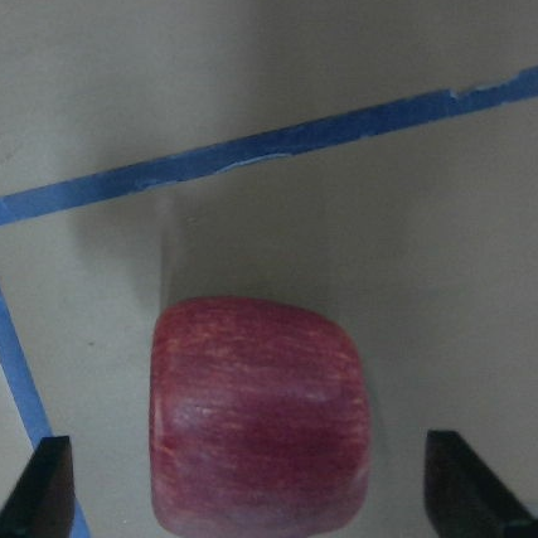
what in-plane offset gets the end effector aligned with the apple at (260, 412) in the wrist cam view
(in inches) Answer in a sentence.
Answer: For a straight-on approach to the apple at (260, 412), shift the end effector 0.2 in to the right and 0.4 in up.
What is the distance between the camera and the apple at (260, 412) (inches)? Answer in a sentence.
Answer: In camera coordinates, the apple at (260, 412) has a depth of 6.3 in.
